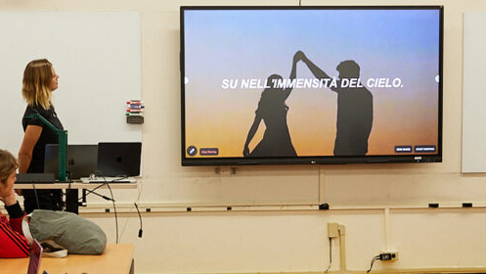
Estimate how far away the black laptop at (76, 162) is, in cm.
534.0
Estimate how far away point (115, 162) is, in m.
5.438
